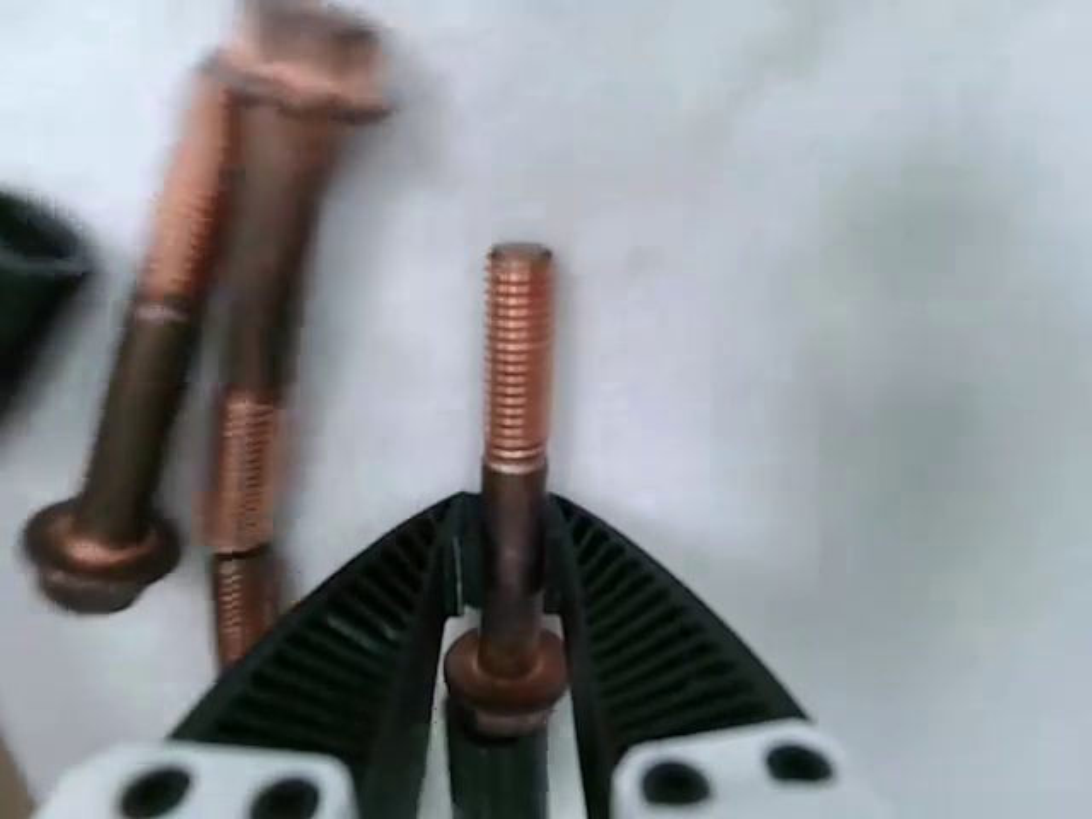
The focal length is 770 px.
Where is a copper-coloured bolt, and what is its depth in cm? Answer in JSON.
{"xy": [505, 673], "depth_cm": 12.7}
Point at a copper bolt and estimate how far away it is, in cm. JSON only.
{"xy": [304, 69], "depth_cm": 8.9}
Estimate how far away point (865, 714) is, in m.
0.15
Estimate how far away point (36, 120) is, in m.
0.10
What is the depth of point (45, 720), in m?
0.15
